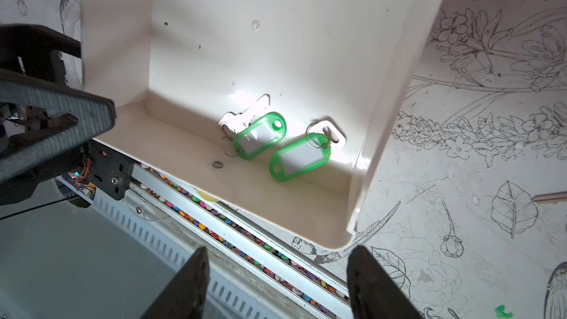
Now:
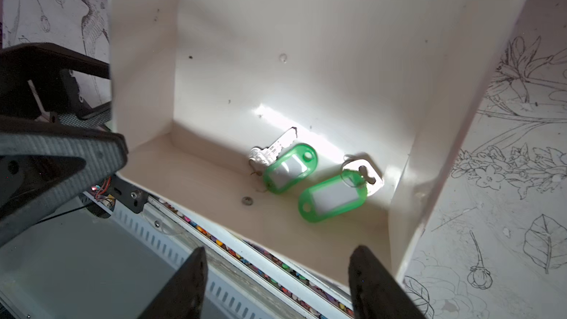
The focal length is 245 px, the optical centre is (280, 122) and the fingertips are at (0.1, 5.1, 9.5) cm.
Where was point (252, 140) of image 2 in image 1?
[225, 108]
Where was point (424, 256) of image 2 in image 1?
[400, 228]
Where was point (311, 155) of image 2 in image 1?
[281, 123]
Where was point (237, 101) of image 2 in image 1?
[211, 70]
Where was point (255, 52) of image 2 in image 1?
[227, 20]
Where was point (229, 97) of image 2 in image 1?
[203, 67]
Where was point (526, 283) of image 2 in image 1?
[495, 249]
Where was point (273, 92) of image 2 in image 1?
[245, 60]
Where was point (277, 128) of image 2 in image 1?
[250, 95]
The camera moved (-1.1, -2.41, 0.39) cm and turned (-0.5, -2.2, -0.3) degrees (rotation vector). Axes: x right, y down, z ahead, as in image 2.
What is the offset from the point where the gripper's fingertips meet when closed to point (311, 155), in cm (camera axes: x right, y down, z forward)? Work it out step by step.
Same point in image 1: (281, 123)
Lens distortion: small
Corrected for the turn = (281, 123) rotated by (0.5, 2.2, 0.3) degrees = (290, 121)
Parallax in y = 121 - 155 = -34 px
Pixels from centre = 121 - 122 = -1 px
Depth = (focal length * move down - pixels from centre * move ahead) / parallax = (245 * (-2.41) - (-1) * 0.39) / (-34) = (-590.45 - (-0.39)) / (-34) = -590.06 / (-34) = 17.4 cm
Right of the camera ~ 2.2 cm
Down from the camera ~ 2.1 cm
Offset = (right, down, depth) - fingertips = (2.2, 2.1, 17.4) - (0.1, 5.1, 9.5) = (2.1, -3.0, 7.9) cm
Between the fingers? no
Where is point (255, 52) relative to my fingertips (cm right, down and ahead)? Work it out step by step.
Same point in image 1: (227, 20)
Lens distortion: small, but non-square pixels can throw off triangulation
Estimated depth ~ 18.2 cm
Right of the camera ~ -1.9 cm
Down from the camera ~ -4.9 cm
Offset = (right, down, depth) - fingertips = (-1.9, -4.9, 18.2) - (0.1, 5.1, 9.5) = (-2.0, -10.0, 8.7) cm
Between the fingers? no
